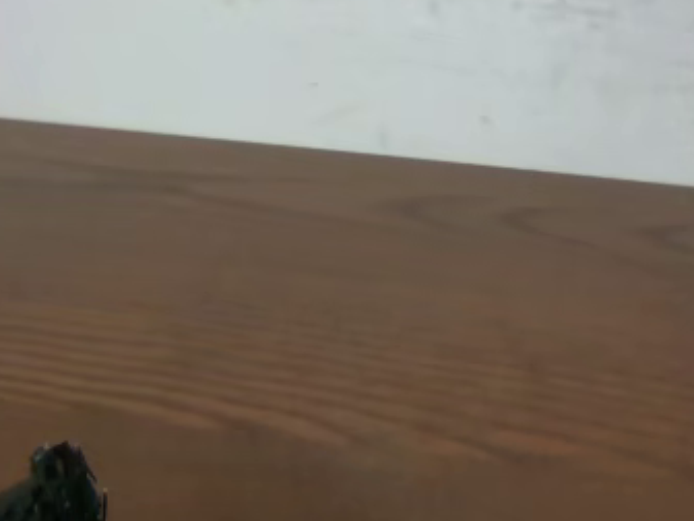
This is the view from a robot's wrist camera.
In three-dimensional space, how far apart are the spot at (137, 106) and the white wall at (461, 25), in centimetres?

30.0cm

Which object has the greater depth, the spot at (145, 505) or the spot at (91, 162)?

The spot at (91, 162)

Between the spot at (50, 112) and the white wall at (461, 25), which is further from where the shot was taken?

The spot at (50, 112)

What is the true 3D distance from the spot at (145, 505) to the spot at (575, 203), in centimetres?

40.8cm

Please determine how far apart the spot at (91, 162) and the spot at (149, 182) are. (in centimetres)

6.5cm

